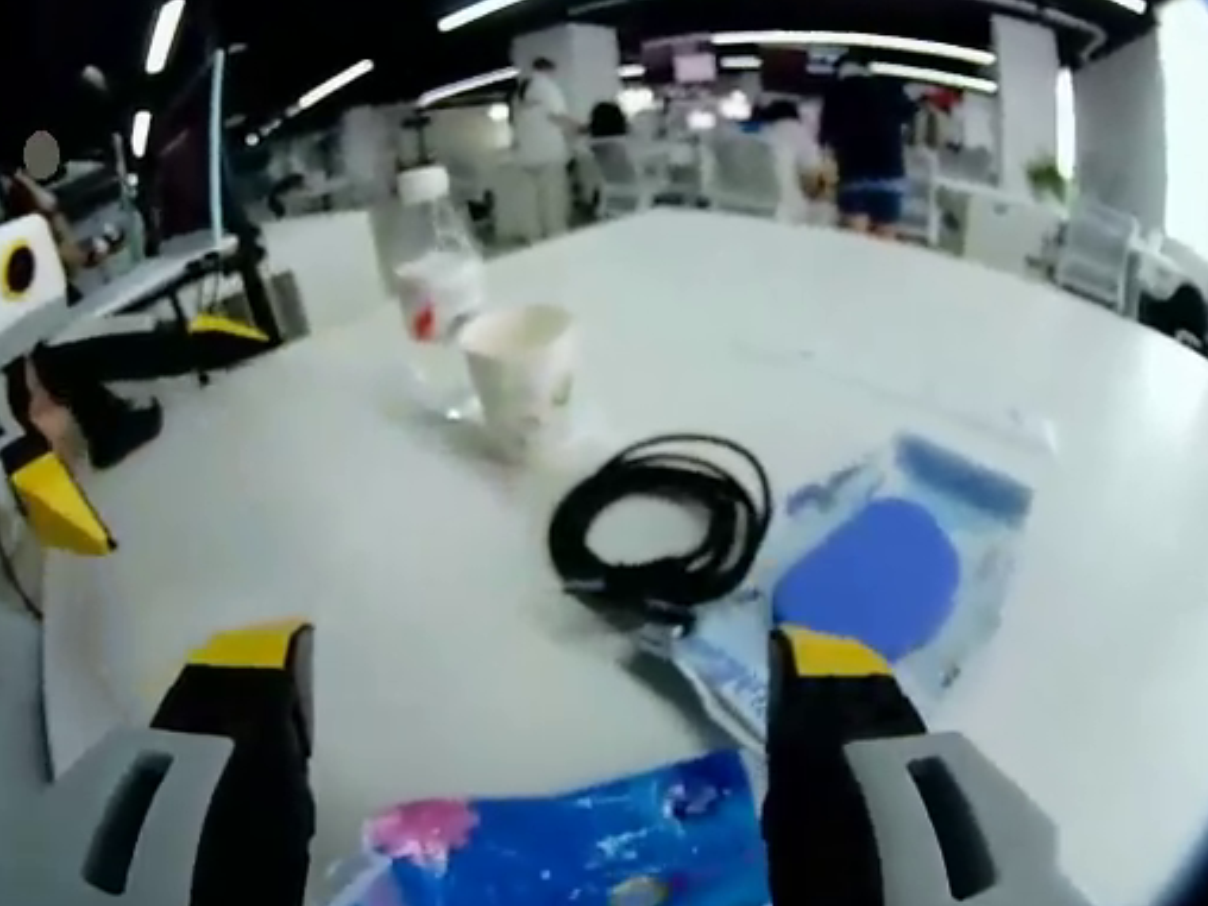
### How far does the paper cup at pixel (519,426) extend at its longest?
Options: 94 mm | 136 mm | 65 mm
94 mm

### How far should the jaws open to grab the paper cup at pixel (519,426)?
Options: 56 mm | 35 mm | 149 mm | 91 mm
56 mm

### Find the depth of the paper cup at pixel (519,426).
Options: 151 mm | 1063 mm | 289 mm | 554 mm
289 mm

